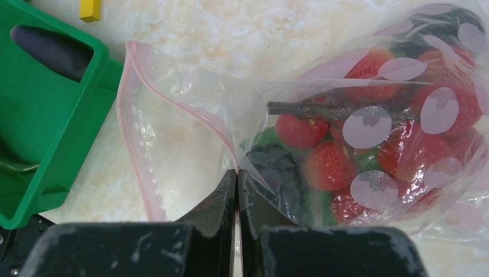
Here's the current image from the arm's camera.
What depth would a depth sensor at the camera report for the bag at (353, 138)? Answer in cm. 17.7 cm
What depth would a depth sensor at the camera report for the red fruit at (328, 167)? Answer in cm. 18.2 cm
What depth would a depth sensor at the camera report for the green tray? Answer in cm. 36.5 cm
